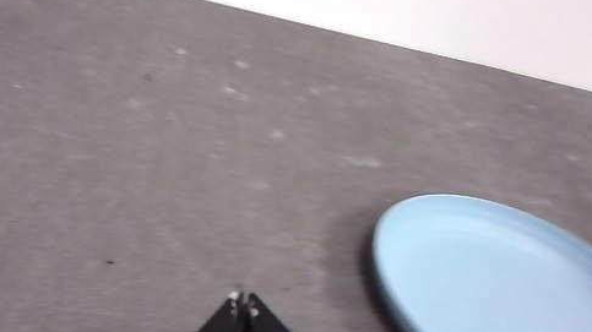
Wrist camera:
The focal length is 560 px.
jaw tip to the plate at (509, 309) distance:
28 cm
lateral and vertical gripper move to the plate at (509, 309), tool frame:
17 cm to the right, 12 cm down
